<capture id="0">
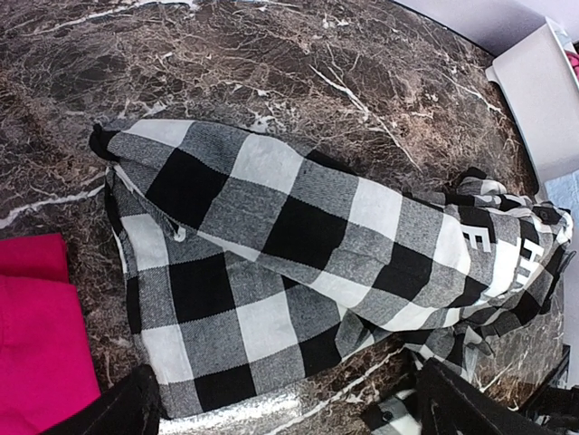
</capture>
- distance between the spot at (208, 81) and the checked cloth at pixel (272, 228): 149 millimeters.
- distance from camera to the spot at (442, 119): 365 millimeters.
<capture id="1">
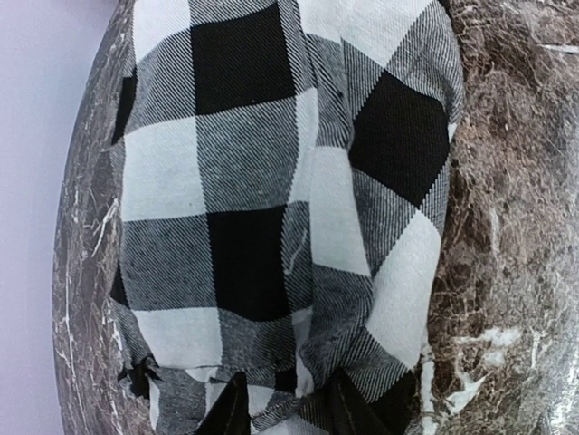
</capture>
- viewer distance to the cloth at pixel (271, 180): 109 millimeters.
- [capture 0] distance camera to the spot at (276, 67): 275 millimeters.
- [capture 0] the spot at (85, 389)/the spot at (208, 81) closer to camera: The spot at (85, 389).
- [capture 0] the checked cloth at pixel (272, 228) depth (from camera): 188 millimeters.
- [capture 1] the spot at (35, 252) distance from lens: 373 millimeters.
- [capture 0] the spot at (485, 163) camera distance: 395 millimeters.
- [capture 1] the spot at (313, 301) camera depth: 102 millimeters.
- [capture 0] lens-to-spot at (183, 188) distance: 180 millimeters.
